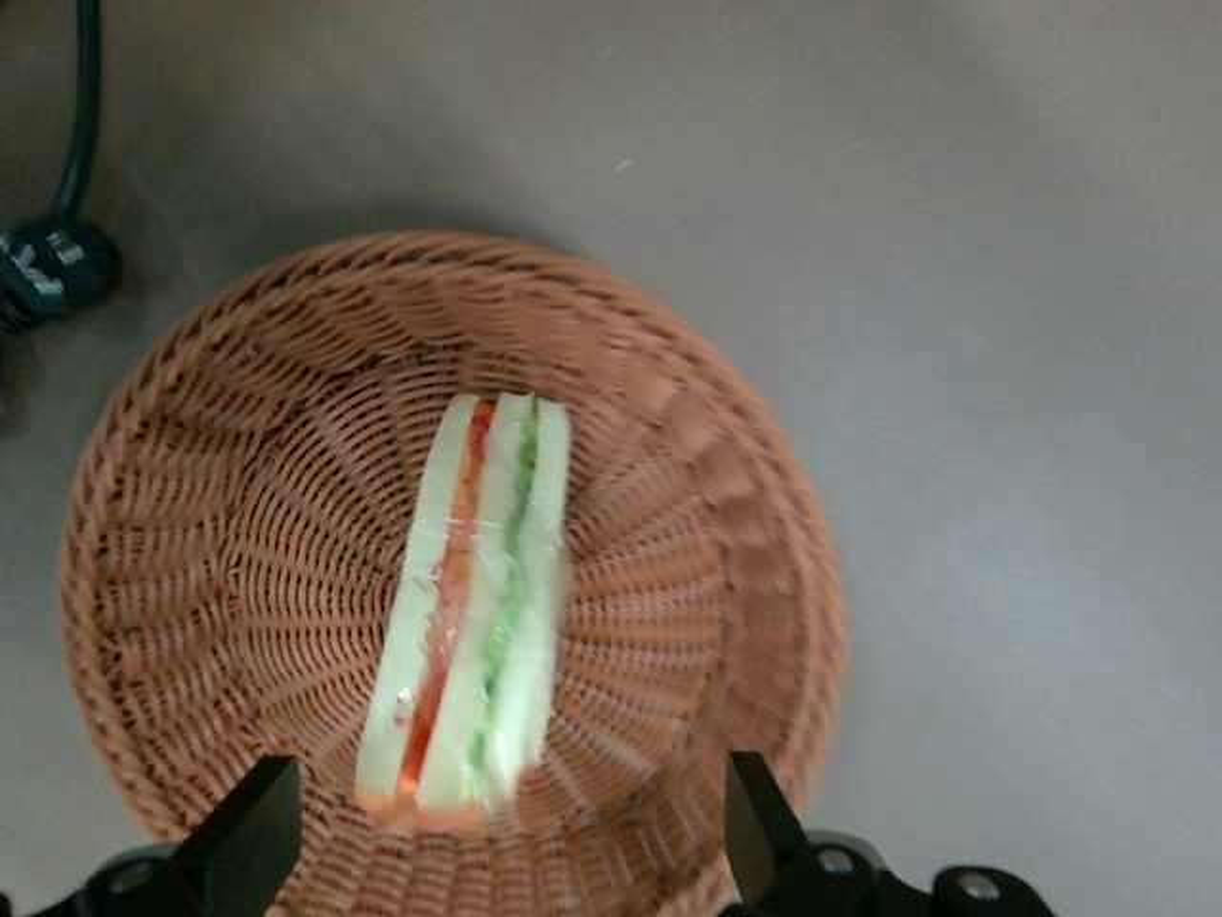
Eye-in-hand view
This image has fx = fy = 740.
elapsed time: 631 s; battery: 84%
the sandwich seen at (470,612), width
5cm

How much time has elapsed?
The elapsed time is 631 s.

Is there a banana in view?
No, there is no banana in view.

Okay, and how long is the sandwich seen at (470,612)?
15cm

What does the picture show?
A wrapped sandwich lies in a round woven basket on a grey surface, with black gripper fingers at the bottom edge and a black cable at the upper left.

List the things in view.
Sandwich, wicker basket, black cable, gripper fingers, grey surface.

